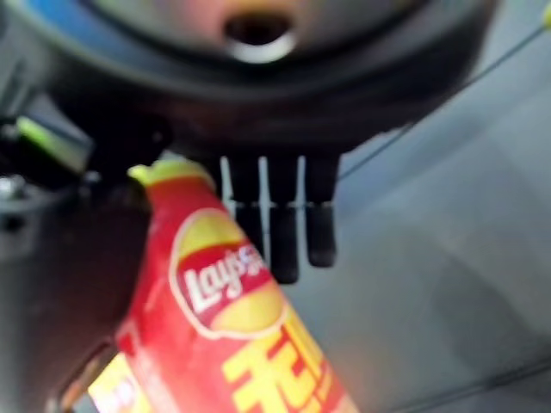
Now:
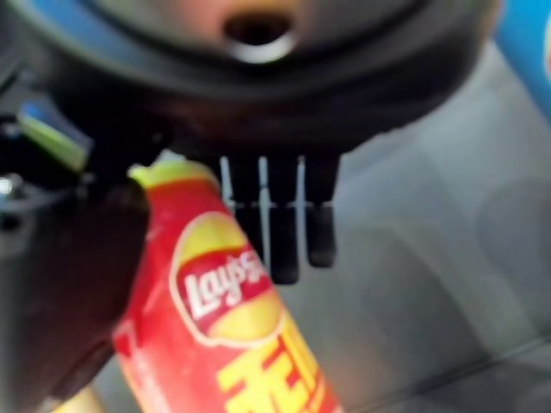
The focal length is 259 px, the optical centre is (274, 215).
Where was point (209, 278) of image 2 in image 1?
moved
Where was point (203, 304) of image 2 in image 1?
moved
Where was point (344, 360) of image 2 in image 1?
[393, 366]
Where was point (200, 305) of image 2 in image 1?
moved
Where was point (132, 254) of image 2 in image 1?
on the gripper
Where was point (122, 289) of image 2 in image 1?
on the gripper
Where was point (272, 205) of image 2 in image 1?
moved
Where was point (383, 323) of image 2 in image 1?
[428, 331]
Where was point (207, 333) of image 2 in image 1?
moved
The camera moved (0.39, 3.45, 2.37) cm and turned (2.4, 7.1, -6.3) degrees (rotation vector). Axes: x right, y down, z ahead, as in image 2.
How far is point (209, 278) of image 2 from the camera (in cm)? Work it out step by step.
Same point in image 1: it moved, so can't triangulate
Estimated depth ≈ 7.5 cm
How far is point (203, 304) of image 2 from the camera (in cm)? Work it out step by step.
Same point in image 1: it moved, so can't triangulate
Estimated depth ≈ 7.3 cm
